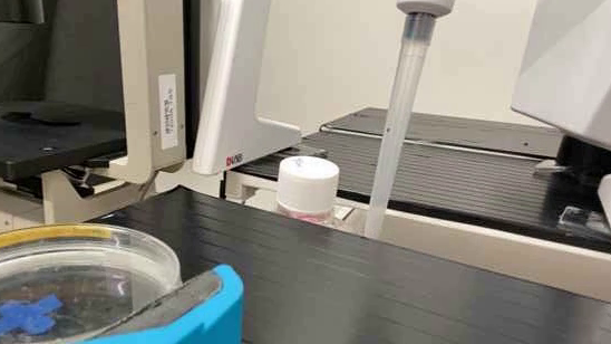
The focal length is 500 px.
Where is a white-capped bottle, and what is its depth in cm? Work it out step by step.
Pixel: (308, 185)
Endpoints: (276, 184), (336, 192)
Size in the image = √((336 − 276)² + (192 − 184)²) = 61 px
Actual size ≈ 4.0 cm
Depth = focal length × actual size / size in the image = 500 × 4.0 / 61 = 32.8 cm
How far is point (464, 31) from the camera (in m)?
0.905
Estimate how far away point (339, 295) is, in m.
0.236
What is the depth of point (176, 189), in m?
0.371
